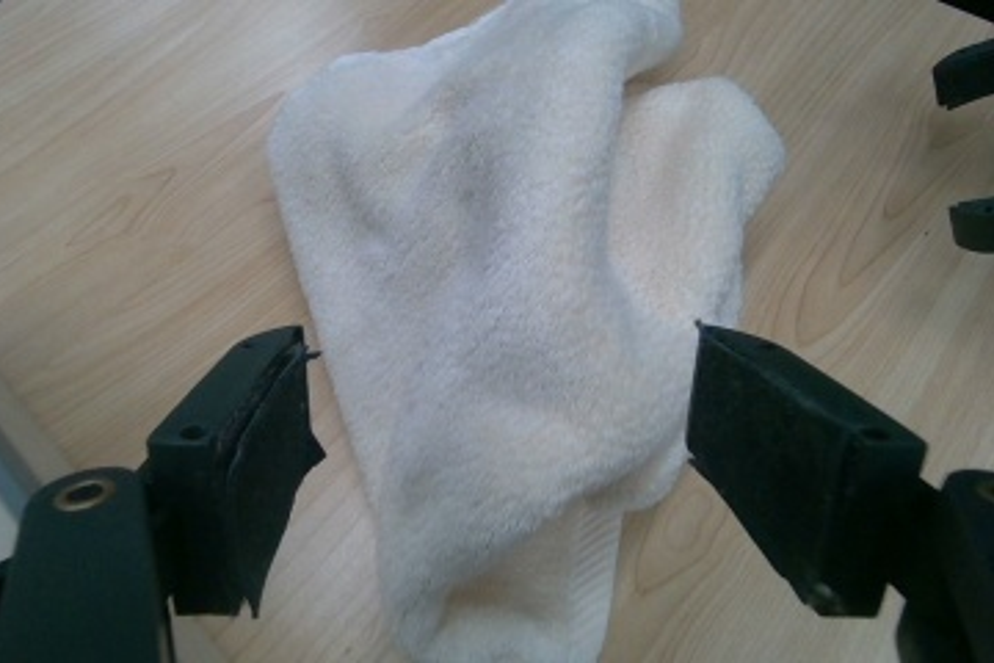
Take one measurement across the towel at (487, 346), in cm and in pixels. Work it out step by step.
Real span: about 15.6 cm
Endpoints: (335, 386), (741, 281)
Apparent span = sqrt((741 - 335)^2 + (386 - 281)^2) = 419 px
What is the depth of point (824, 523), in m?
0.070
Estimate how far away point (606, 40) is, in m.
0.202
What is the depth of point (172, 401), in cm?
23.7
